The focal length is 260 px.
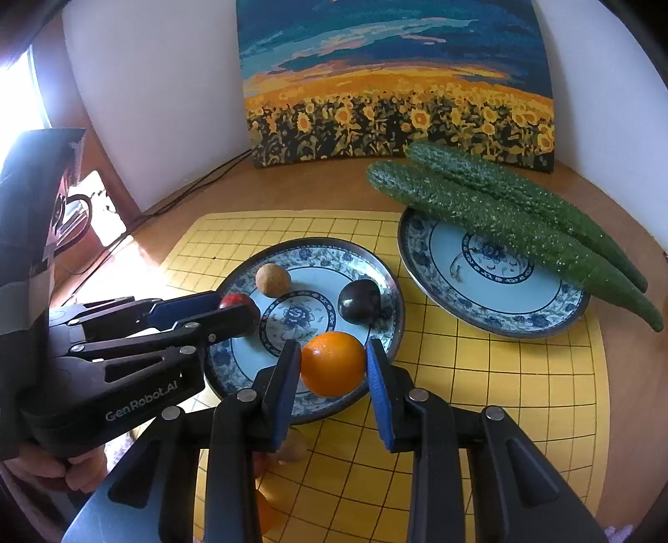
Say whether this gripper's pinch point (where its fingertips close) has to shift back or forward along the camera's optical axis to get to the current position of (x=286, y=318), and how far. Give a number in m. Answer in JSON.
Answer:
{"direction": "forward", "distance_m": 0.053}

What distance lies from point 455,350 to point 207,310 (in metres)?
0.17

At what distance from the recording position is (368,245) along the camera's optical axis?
220mm

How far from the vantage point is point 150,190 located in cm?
42.1

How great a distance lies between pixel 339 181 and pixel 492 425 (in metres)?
0.31

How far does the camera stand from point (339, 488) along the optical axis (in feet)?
0.35

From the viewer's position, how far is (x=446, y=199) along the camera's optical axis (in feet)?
0.56

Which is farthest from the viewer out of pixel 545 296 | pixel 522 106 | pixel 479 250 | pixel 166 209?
pixel 166 209

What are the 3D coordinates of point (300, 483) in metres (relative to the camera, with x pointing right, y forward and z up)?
(-0.020, 0.111, -0.115)

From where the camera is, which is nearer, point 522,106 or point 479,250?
point 479,250

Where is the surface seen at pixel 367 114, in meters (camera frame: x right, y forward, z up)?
(0.046, 0.308, 0.236)

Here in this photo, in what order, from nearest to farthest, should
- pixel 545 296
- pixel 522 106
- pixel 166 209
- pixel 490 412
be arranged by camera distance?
pixel 490 412
pixel 545 296
pixel 522 106
pixel 166 209

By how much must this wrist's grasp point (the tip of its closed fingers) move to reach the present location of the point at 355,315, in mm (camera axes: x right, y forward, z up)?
(11, 26, 16)

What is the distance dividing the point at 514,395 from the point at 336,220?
216mm

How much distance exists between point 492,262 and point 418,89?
26.4 centimetres

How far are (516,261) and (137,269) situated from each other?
1.475 ft

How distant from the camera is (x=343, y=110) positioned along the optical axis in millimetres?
312

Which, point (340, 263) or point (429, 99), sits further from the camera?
point (429, 99)

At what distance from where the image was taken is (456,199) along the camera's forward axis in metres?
0.17

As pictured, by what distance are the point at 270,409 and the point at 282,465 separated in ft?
0.27

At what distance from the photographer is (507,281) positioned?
0.16m

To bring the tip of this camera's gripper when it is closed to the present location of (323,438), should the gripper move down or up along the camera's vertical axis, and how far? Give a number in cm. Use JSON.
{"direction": "down", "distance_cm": 5.4}

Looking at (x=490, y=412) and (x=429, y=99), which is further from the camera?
(x=429, y=99)

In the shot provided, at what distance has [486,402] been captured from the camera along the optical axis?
0.12 meters

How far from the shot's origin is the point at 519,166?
27.7 cm

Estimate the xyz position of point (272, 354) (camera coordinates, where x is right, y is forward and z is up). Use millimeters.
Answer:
(-43, 165, -50)

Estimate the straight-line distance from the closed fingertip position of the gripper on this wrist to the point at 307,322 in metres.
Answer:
0.05
